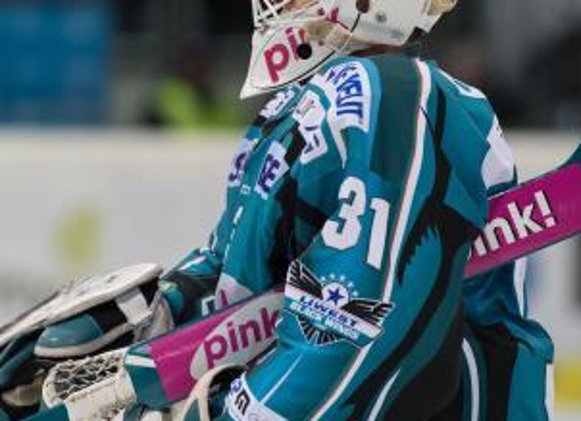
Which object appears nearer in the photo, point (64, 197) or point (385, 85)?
point (385, 85)

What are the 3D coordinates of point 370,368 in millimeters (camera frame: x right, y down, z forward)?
(80, 159, 3922)

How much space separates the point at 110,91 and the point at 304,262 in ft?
39.4

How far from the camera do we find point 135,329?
4.70 m

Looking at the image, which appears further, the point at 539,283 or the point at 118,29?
the point at 118,29

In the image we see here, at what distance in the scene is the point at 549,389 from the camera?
14.8 feet

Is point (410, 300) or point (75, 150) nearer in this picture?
point (410, 300)

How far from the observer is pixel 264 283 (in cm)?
430

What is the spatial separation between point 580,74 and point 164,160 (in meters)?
1.97

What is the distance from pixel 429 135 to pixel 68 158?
403 inches

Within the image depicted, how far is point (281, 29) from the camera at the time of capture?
4528mm

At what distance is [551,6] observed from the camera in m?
16.0

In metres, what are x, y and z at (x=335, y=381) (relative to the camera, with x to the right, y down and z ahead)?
(0.05, 0.17, 3.90)

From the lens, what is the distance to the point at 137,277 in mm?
4747

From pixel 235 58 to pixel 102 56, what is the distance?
1.84 feet

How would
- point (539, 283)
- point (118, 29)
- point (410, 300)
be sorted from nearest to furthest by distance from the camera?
point (410, 300) → point (539, 283) → point (118, 29)

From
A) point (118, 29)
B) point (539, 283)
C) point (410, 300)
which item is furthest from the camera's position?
point (118, 29)

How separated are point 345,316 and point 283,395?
0.10 metres

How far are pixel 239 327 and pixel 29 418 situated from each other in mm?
347

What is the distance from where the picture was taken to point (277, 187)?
416cm

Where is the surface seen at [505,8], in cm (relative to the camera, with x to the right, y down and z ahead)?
(88, -83, 1595)

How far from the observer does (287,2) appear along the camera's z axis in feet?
14.8

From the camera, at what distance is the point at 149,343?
4327 mm
